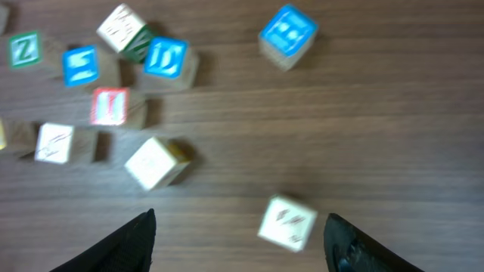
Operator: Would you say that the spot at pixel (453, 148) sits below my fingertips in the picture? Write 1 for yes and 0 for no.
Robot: 0.
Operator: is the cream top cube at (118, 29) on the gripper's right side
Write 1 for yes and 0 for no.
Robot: 0
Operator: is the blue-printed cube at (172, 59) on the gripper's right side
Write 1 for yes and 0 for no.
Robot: 0
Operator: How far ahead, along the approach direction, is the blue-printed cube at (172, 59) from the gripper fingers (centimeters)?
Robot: I'd say 12.6 cm.
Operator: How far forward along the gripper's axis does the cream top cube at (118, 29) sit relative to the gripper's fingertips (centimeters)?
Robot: Something like 15.1 cm.
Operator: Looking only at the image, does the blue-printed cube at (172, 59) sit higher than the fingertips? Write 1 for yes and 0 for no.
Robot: 1.
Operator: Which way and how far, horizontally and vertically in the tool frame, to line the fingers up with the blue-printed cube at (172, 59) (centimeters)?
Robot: It's 5.3 cm to the left and 4.6 cm up.
